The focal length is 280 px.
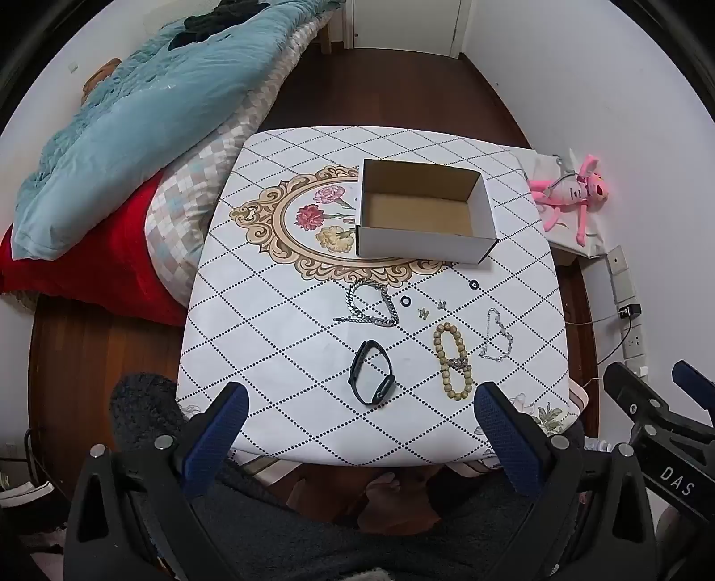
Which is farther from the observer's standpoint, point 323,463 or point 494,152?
point 494,152

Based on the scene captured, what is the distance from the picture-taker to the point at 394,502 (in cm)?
47.6

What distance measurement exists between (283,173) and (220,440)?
43.2cm

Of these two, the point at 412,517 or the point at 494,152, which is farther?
the point at 494,152

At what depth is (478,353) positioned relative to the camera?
0.32 meters

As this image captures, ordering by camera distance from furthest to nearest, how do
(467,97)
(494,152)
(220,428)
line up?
1. (467,97)
2. (494,152)
3. (220,428)

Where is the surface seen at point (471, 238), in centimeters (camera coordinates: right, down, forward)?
(13.2, -7.7, 30.1)

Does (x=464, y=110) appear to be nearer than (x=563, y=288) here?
No

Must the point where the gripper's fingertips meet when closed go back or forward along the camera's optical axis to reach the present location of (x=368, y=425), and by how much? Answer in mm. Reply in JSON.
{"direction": "forward", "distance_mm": 164}

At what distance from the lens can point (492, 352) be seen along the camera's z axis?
32.1 centimetres

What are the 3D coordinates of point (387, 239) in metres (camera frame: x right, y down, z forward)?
(0.032, -0.076, 0.316)

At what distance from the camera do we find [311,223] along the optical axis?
0.38 m

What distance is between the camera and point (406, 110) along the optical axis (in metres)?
1.12

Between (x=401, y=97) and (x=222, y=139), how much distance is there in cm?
117.1

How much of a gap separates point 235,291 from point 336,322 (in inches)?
5.71

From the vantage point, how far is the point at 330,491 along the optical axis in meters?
0.61

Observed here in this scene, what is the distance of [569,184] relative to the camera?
2.078ft

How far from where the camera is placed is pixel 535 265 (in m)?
0.36

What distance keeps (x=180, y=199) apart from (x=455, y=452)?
564 mm

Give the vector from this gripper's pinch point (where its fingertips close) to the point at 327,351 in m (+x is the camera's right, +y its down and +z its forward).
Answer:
(-0.039, 0.022, 0.190)

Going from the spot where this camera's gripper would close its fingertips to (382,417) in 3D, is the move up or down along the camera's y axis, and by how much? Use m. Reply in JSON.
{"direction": "down", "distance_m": 0.096}

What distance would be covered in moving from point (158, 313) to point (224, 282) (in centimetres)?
31.4

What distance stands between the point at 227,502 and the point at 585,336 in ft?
3.50

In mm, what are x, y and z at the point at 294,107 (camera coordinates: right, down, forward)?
(-338, -1009, 1119)

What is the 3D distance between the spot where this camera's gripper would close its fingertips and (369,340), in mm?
183

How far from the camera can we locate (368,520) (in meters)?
0.45

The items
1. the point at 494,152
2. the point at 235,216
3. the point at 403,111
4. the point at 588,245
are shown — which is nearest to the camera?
the point at 235,216
